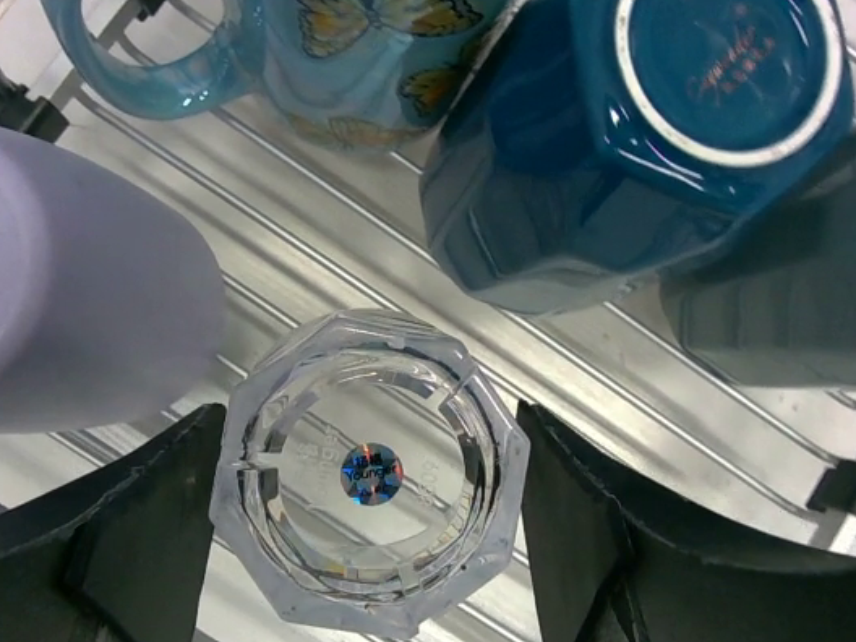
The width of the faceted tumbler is 2.4 in.
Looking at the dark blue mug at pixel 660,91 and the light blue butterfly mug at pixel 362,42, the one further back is the light blue butterfly mug.
